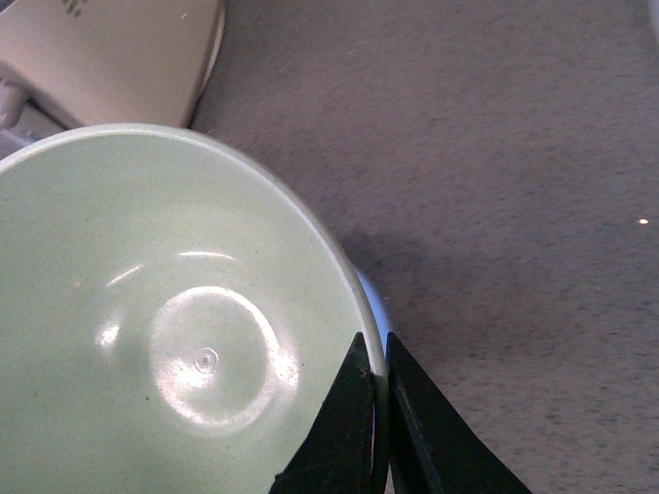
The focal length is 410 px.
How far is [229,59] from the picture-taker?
1.389ft

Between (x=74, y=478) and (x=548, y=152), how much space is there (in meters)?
0.326

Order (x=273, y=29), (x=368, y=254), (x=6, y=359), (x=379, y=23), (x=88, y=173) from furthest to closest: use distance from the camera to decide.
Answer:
(x=273, y=29) > (x=379, y=23) > (x=368, y=254) > (x=6, y=359) > (x=88, y=173)

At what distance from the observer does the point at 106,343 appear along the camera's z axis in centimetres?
15.3

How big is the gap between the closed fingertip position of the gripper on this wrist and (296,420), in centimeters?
5.6

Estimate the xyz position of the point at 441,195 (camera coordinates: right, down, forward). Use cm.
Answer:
(8.3, -4.2, 30.4)

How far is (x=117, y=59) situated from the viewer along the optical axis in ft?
0.976

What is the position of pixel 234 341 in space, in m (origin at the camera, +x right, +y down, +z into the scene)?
(-0.035, 0.033, 0.150)

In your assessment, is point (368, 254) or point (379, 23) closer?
point (368, 254)

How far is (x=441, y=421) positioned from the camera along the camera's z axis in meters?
0.071

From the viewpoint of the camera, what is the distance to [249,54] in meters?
0.417

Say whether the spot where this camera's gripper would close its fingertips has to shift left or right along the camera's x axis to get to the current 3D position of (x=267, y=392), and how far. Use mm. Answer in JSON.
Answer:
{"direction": "left", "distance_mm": 30}

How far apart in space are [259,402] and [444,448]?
9.5 cm

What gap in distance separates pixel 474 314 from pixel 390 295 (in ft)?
0.184

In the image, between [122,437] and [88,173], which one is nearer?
[88,173]

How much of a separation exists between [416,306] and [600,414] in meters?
0.120

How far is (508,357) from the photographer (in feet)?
0.828

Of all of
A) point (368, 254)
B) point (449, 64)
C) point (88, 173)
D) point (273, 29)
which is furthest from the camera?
point (273, 29)

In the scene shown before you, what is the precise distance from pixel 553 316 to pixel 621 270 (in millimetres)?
51

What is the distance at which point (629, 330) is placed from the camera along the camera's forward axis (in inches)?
9.46

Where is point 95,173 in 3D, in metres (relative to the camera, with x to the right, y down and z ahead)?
(-0.067, -0.022, 0.116)

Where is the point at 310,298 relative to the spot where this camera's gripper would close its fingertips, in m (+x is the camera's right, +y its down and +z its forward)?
(-0.014, -0.007, 0.034)

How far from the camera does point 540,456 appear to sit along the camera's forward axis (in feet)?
0.755

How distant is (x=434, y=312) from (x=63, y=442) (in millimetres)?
211

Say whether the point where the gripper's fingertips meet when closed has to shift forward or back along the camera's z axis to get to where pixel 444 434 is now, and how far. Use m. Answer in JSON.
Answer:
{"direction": "back", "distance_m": 0.033}

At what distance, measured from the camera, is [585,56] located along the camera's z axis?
31.6 cm

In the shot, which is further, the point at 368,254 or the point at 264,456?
the point at 368,254
